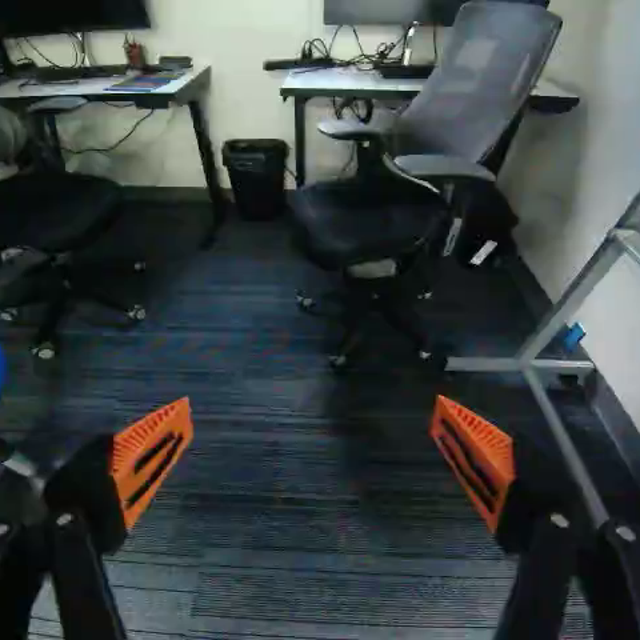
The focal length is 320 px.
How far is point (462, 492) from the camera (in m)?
0.967
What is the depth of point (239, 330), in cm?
141.2
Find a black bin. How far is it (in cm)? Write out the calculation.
Position in the image: (255, 163)
Endpoints: (231, 179), (284, 179)
Size in the image = 284 - 231 = 53 px
Physical size ≈ 31.5 cm
Depth = focal length * physical size / size in the image = 320 * 31.5 / 53 = 190.2 cm
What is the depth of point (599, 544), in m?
0.098
